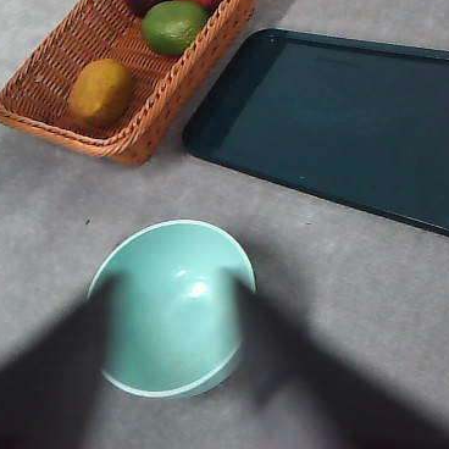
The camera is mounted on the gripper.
1. am I lined up on the golden oval fruit at x=101, y=90 to within 50 millimetres
(1) No
(2) Yes
1
2. Would you say the flat dark green tray at x=369, y=125 is less than 300 millimetres from the gripper's fingertips?
(1) Yes
(2) No
2
3. How much distance separates the camera from the golden oval fruit at x=101, y=90?
(1) 889 millimetres
(2) 531 millimetres
(3) 1487 millimetres
(4) 317 millimetres
2
